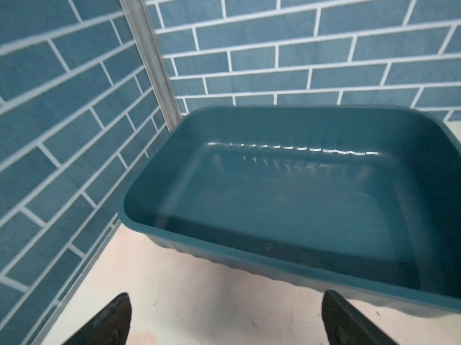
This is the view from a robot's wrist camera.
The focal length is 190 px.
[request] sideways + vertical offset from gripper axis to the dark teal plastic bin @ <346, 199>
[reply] right by 16.4 cm / down by 4.2 cm
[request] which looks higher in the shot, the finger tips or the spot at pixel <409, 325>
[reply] the finger tips
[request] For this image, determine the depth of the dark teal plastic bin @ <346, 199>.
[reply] 26.0 cm
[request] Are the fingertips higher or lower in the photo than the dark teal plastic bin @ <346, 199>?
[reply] lower
